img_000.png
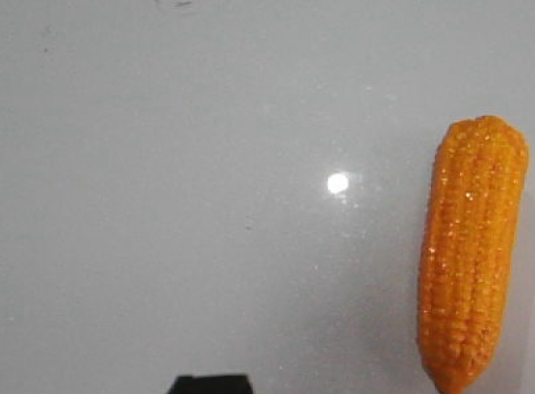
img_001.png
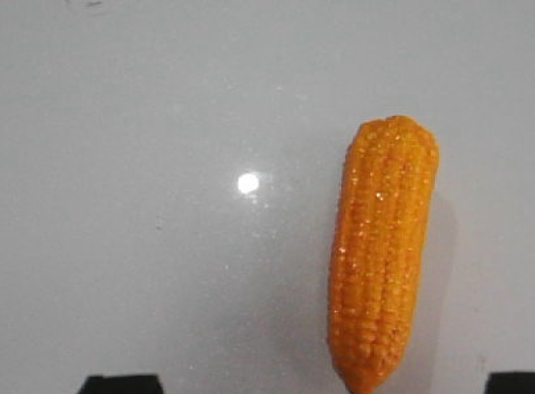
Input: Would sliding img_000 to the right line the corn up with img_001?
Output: no
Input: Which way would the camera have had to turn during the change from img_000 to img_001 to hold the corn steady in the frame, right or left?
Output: left
